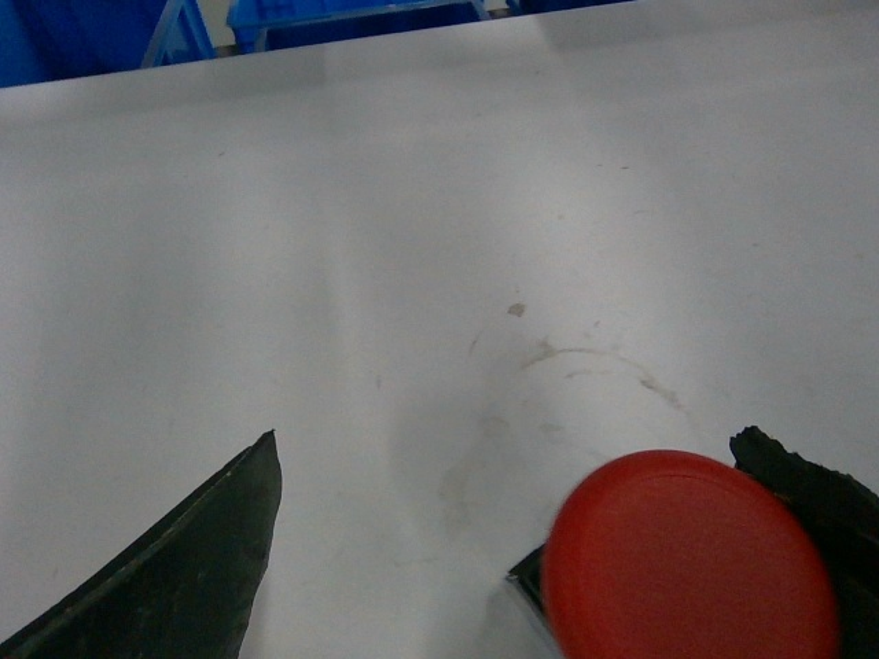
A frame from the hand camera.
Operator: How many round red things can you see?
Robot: One
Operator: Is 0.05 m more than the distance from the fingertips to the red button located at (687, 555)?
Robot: Yes.
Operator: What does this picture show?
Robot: A round red object sits by the dark gripper fingers over a stained white surface, with blue plastic bins along the far edge.
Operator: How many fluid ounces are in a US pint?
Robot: 16 US fluid ounces
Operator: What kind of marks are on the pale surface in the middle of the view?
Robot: Brownish smudges and a curved scuff
